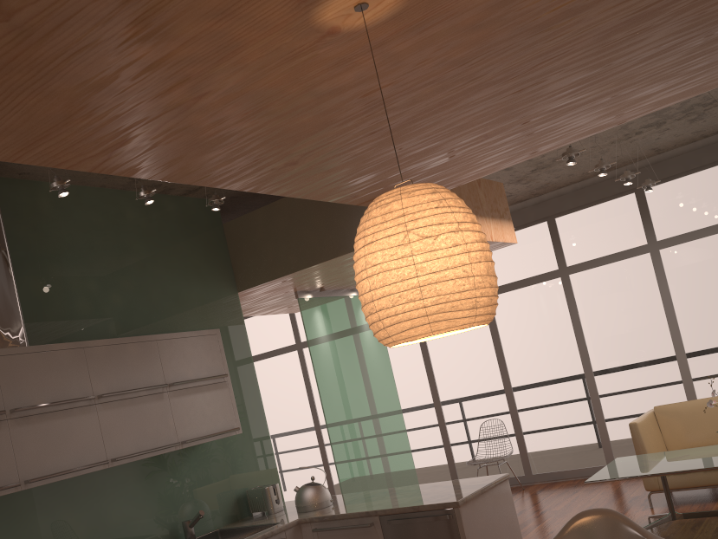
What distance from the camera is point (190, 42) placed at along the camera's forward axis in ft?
7.78

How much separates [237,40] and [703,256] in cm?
724

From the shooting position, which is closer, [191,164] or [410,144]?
[191,164]

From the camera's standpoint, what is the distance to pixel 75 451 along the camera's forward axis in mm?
4073

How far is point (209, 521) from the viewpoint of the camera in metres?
5.20

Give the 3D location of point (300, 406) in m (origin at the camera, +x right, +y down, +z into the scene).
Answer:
(-0.87, 2.06, 11.32)

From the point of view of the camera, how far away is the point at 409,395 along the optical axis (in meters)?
10.3

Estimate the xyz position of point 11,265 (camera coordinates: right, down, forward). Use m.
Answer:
(-1.94, -0.02, 4.20)

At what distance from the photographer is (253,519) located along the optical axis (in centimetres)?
533

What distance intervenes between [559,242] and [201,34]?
7.47 m

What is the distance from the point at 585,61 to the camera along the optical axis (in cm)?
339

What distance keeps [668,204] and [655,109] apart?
4.53 metres

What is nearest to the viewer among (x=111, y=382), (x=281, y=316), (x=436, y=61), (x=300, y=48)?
(x=300, y=48)

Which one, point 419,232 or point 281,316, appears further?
point 281,316

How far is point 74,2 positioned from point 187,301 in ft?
12.4

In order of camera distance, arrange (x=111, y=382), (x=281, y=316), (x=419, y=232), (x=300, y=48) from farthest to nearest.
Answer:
(x=281, y=316), (x=111, y=382), (x=300, y=48), (x=419, y=232)

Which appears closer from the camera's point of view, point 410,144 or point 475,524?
point 410,144

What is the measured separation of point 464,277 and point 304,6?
3.08 ft

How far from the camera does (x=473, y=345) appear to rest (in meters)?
9.83

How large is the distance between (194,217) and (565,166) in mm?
4092

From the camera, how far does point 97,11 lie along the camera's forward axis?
209 cm

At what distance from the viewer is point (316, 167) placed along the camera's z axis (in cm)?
394

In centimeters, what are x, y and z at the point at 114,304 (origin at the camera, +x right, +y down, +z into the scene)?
(-165, 23, 508)
